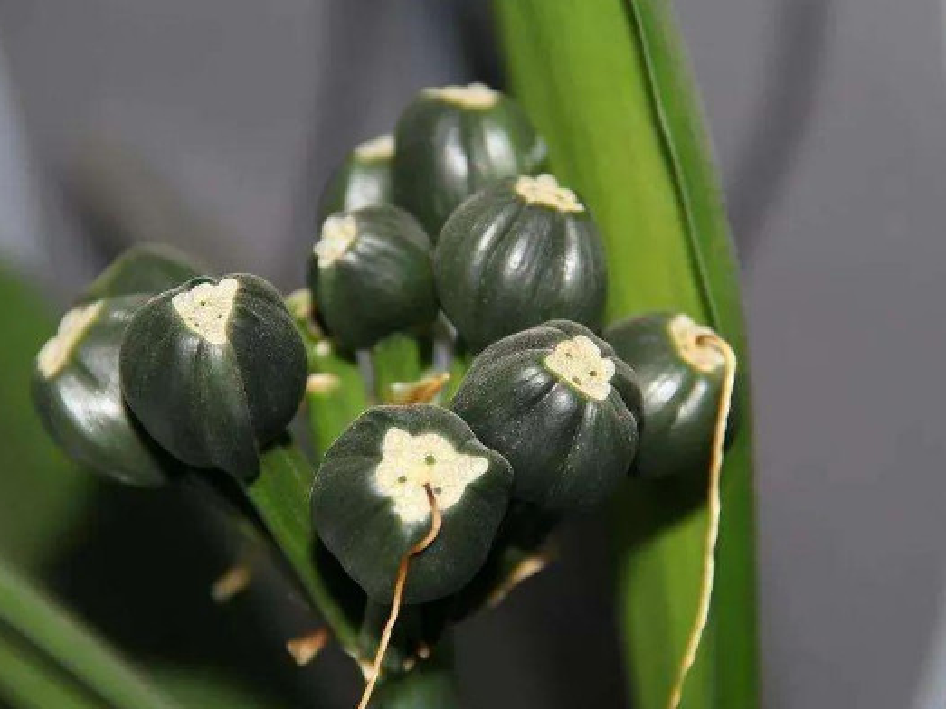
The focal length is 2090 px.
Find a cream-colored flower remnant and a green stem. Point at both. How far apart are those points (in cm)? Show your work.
Cream-colored flower remnant: pixel (424, 471), depth ≈ 25.0 cm
Green stem: pixel (302, 539), depth ≈ 28.2 cm
Difference in the image plane ≈ 1.9 cm
Depth difference = 28.2 − 25.0 = 3.2 cm
Total distance = √(difference in the image plane² + depth difference²) = √(1.9² + 3.2²) = 3.7 cm
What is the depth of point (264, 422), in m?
0.27
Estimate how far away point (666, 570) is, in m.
0.32
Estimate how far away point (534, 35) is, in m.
0.31
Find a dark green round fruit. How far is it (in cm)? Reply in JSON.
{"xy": [214, 371], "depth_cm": 26.0}
